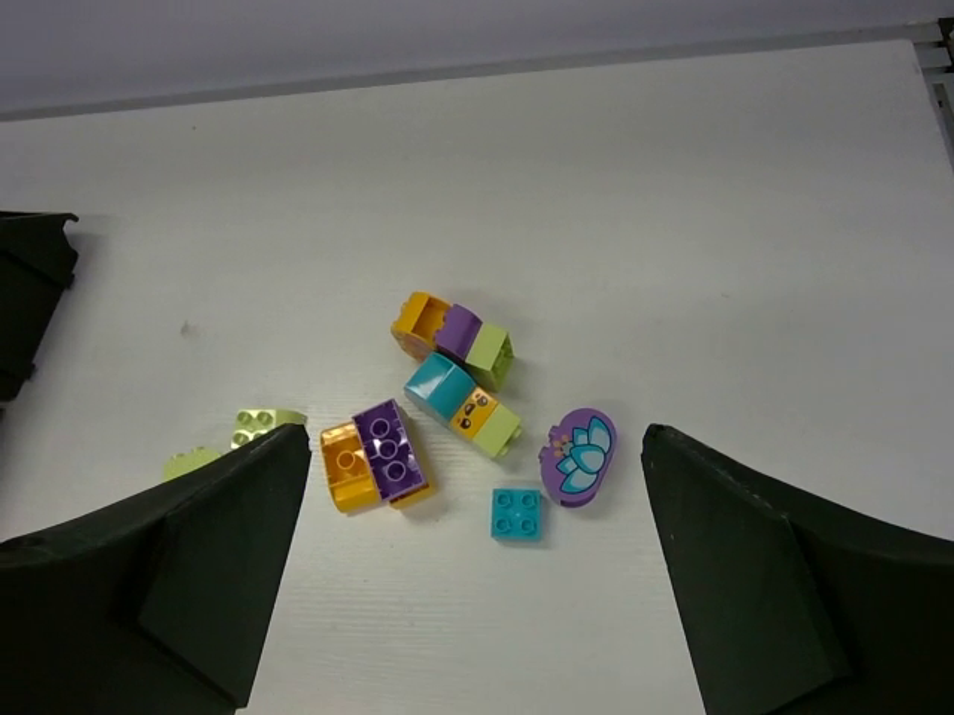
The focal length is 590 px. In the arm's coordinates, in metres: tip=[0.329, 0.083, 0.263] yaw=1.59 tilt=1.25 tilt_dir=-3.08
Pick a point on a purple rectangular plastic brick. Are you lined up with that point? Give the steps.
Purple rectangular plastic brick: pixel (462, 326)
Going straight down, the gripper lands at: (534, 534)
Offset right in the image ≈ -0.039 m
Offset up in the image ≈ 0.131 m
Image right, in the arm's axes = (cos(yaw), sin(yaw)) = (cos(1.59), sin(1.59)) = (-0.019, 1.000)
Image up, in the arm's axes = (-sin(yaw), cos(yaw)) = (-1.000, -0.019)
Move = offset right · image right + offset up · image up = -0.039 · (-0.019, 1.000) + 0.131 · (-1.000, -0.019) = (-0.130, -0.041) m
New position = tip + move = (0.329, 0.083) + (-0.130, -0.041) = (0.199, 0.042) m
Length of the move = √((-0.130)² + (-0.041)²) = 0.136 m
Lined up (within 0.02 m)? 0.136 ≥ 0.02, so no
